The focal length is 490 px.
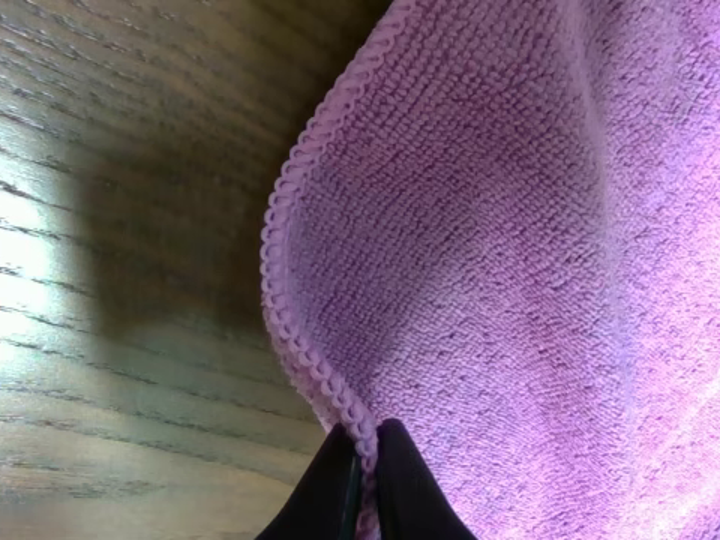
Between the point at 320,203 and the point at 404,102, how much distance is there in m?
0.024

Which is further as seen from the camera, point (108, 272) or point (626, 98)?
point (626, 98)

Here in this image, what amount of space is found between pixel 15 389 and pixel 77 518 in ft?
0.116

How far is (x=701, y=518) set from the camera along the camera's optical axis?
0.644 feet

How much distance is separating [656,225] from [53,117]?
135 mm

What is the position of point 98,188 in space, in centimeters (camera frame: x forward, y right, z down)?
(8.0, -4.3, -1.3)

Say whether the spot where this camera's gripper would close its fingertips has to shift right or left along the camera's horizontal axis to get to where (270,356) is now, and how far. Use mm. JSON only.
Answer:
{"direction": "left", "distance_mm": 19}

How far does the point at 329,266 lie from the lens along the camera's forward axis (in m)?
0.098

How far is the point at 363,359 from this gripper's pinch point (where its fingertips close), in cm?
2.0

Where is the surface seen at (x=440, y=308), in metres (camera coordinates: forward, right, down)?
(0.111, 0.018, 0.009)

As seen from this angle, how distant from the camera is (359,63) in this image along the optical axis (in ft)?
0.277

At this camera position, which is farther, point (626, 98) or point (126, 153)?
point (626, 98)

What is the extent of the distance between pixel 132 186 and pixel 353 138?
0.039 meters

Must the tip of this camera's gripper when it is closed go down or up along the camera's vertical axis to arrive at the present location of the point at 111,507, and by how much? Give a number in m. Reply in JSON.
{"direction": "down", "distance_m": 0.018}

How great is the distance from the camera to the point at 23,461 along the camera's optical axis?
9.4 cm

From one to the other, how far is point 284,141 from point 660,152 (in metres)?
0.091

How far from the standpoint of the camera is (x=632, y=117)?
0.109 meters

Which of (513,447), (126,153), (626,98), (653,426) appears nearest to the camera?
(126,153)

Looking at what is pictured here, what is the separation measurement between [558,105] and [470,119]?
20 millimetres

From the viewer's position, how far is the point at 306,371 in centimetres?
9.5

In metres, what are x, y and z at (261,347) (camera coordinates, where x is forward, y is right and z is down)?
(0.103, -0.021, 0.016)

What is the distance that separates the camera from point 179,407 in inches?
4.00

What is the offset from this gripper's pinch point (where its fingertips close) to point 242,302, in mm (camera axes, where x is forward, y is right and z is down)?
(2, -23, -27)

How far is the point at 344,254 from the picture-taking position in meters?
0.098

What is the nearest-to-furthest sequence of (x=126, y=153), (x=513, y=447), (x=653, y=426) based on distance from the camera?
(x=126, y=153) → (x=513, y=447) → (x=653, y=426)

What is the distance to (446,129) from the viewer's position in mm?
94

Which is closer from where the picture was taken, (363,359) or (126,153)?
(126,153)
